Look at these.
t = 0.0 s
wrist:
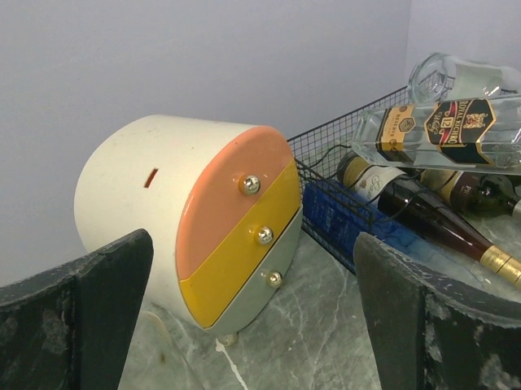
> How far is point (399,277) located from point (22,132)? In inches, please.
21.6 in
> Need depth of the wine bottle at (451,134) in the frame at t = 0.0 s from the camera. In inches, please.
13.9 in
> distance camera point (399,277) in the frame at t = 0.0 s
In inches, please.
3.8 in
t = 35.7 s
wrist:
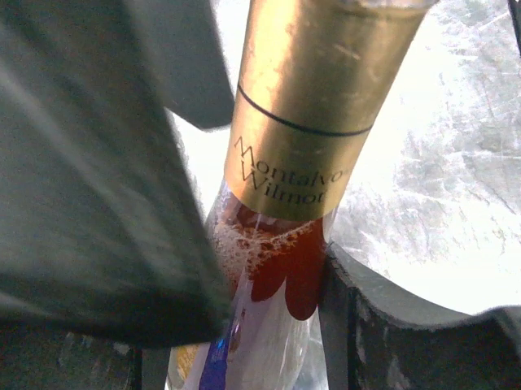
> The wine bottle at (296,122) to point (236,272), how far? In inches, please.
1.9 in
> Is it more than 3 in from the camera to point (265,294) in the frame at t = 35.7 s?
Yes
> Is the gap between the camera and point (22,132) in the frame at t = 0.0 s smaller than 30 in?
Yes
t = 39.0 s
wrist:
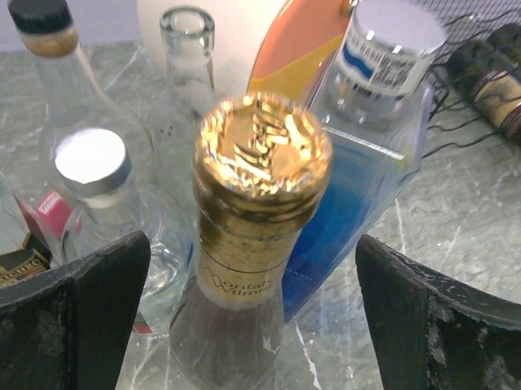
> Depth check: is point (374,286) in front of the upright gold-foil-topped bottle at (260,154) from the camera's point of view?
No
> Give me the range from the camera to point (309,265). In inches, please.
8.9 in
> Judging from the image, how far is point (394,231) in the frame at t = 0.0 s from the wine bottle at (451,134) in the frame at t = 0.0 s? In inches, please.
6.7 in
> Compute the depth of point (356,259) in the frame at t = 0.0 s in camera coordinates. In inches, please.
5.7 in
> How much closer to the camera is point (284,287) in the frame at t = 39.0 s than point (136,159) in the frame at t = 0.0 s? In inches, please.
4.3 in
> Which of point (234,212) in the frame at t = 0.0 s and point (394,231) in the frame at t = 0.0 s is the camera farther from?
Point (394,231) in the frame at t = 0.0 s
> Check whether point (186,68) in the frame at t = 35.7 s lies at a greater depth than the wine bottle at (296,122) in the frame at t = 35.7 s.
Yes
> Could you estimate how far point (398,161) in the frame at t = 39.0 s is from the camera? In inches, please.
5.4 in
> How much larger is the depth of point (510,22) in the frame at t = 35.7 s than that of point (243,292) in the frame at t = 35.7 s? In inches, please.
4.8 in
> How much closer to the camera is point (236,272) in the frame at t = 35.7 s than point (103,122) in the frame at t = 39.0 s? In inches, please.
6.1 in
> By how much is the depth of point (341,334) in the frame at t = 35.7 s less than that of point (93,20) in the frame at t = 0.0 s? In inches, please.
14.9 in
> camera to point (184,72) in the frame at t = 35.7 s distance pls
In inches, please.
4.3 in
